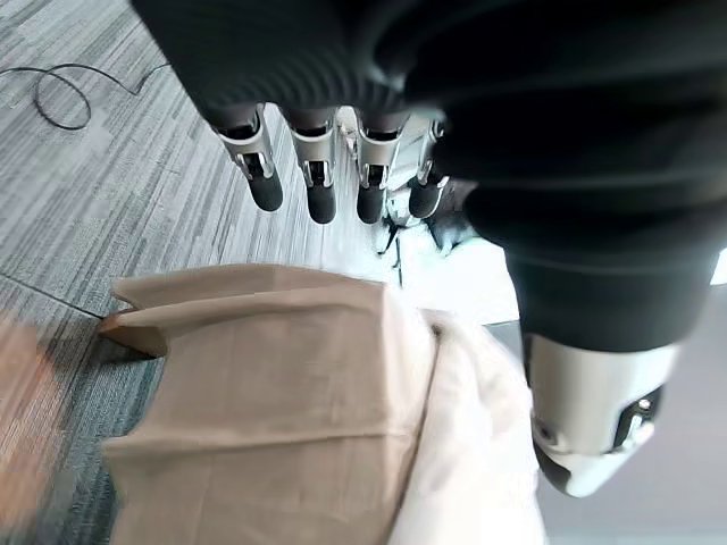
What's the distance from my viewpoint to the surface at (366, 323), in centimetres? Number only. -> 39.6
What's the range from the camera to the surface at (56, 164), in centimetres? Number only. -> 60.4
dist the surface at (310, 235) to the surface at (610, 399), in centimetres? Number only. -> 134.4
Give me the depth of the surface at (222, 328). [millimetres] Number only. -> 451
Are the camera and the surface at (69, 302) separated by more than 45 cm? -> yes
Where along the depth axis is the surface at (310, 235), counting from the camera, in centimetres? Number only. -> 137.3
